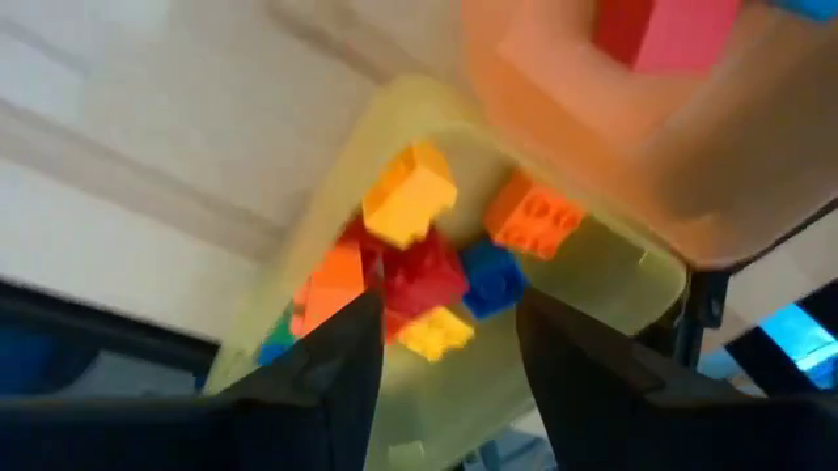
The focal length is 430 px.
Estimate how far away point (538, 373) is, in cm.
10.1
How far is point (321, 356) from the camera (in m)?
0.067
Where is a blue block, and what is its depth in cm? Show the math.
Location: (490, 266)
Edge pixels: (470, 247), (504, 307)
Apparent size = √((504 − 470)² + (307 − 247)²) = 69 px
Real size ≈ 3.4 cm
Depth = focal length × real size / apparent size = 430 × 3.4 / 69 = 21.2 cm
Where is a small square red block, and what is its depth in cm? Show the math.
Location: (661, 34)
Edge pixels: (595, 36), (727, 36)
Apparent size = 727 − 595 = 132 px
Real size ≈ 4.4 cm
Depth = focal length × real size / apparent size = 430 × 4.4 / 132 = 14.3 cm
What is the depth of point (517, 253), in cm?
21.3
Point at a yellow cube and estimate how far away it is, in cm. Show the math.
Location: (411, 195)
Edge pixels: (374, 233), (445, 160)
Apparent size = √((445 − 374)² + (233 − 160)²) = 102 px
Real size ≈ 3.9 cm
Depth = focal length × real size / apparent size = 430 × 3.9 / 102 = 16.4 cm
